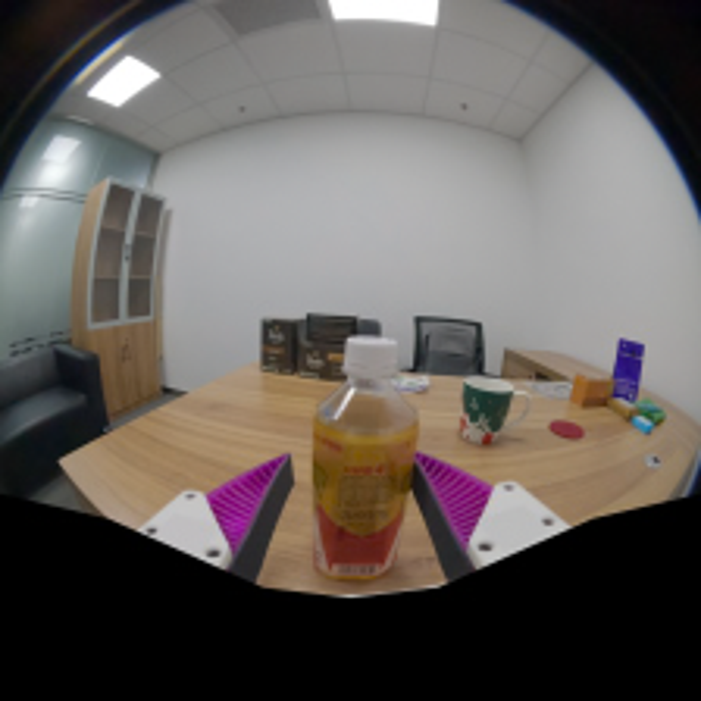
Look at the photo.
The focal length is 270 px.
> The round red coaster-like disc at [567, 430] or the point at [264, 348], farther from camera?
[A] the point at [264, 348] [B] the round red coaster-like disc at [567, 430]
[A]
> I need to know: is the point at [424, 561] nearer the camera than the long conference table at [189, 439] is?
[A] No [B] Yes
[B]
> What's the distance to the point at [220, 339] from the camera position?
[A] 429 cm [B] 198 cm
[B]
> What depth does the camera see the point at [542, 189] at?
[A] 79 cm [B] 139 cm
[B]
